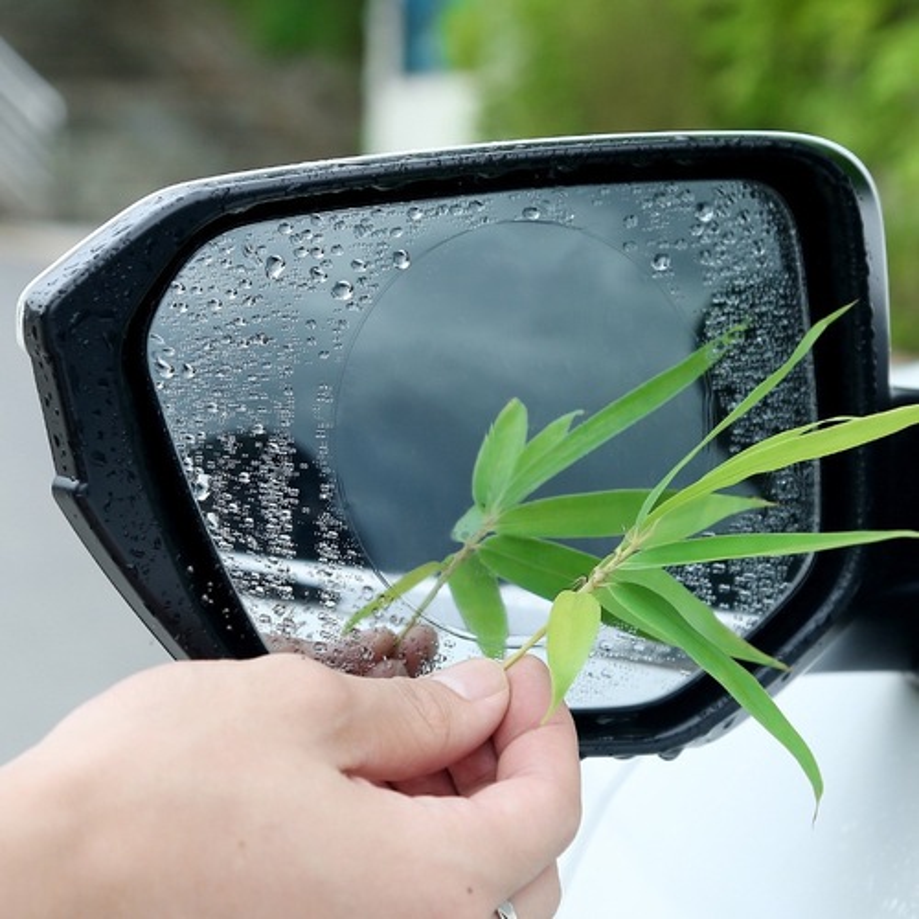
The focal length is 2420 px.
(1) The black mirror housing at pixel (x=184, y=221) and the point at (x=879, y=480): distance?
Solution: 0.265 m.
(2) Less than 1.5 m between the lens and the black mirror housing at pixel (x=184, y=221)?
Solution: Yes.
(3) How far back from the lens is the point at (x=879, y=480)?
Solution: 0.790 m.
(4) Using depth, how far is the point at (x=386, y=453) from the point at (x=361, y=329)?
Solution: 0.041 m.
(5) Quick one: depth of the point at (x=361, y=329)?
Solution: 0.714 m.
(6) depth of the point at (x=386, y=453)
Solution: 0.732 m.
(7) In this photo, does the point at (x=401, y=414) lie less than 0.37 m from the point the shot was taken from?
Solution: No.
